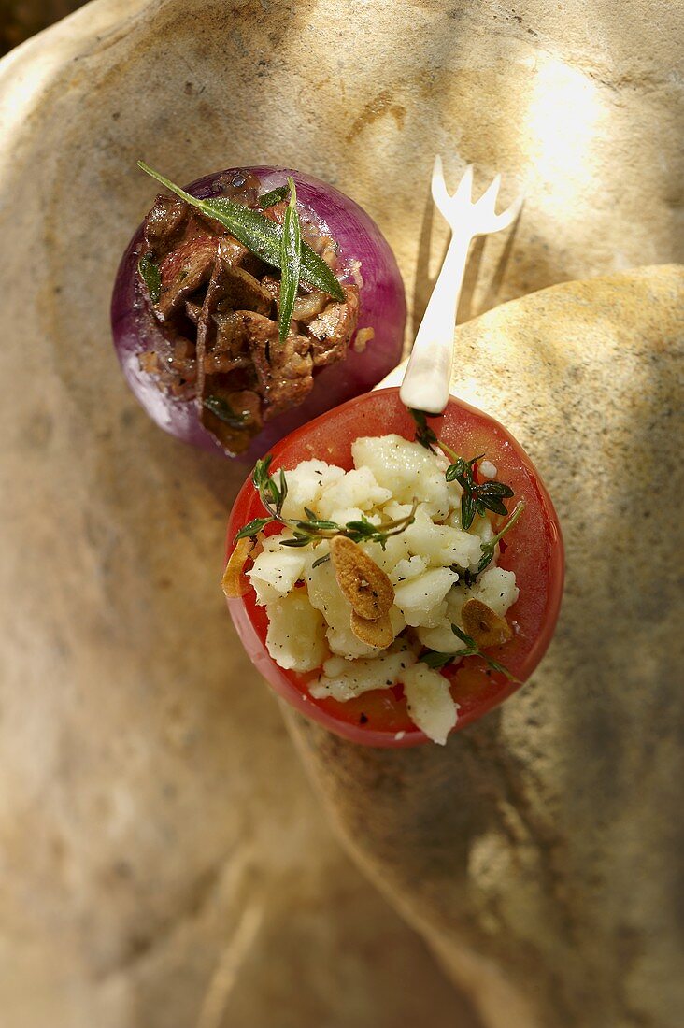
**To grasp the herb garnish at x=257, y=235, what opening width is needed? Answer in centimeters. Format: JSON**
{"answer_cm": 0.8}

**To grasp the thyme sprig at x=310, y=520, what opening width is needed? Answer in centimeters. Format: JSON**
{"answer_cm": 1.1}

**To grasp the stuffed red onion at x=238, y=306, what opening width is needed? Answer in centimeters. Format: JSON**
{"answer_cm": 6.7}

